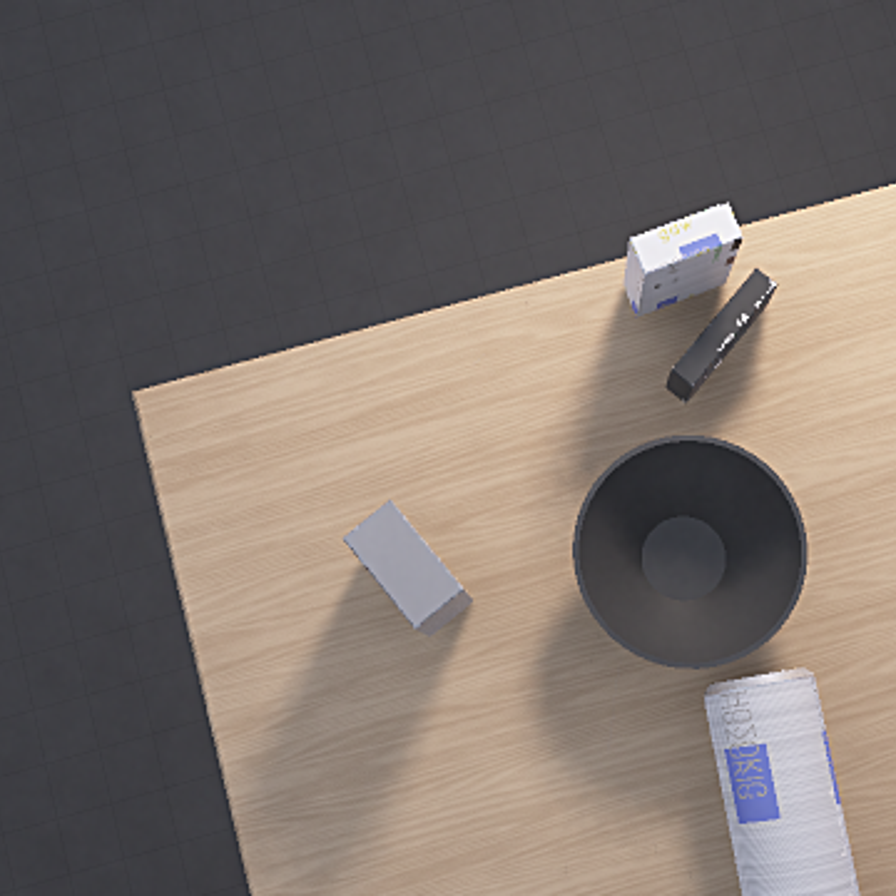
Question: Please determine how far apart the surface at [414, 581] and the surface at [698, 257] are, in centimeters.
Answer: 19.9

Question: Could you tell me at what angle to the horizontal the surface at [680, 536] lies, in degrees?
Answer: 0

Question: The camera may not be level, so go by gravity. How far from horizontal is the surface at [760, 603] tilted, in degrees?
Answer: 52

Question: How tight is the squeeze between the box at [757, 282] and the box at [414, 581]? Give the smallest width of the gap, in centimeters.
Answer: 14.3

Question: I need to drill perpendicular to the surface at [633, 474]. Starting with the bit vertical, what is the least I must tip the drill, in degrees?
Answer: 54

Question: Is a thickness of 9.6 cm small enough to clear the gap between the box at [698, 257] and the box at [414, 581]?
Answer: yes

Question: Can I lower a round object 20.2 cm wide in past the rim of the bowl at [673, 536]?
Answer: no

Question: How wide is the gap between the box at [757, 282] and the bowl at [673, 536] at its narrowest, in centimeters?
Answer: 2.3

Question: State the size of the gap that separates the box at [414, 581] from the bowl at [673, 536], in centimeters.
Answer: 5.1

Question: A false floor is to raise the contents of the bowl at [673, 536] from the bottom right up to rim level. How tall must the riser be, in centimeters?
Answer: 3.9

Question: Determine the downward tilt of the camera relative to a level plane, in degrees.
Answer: 79

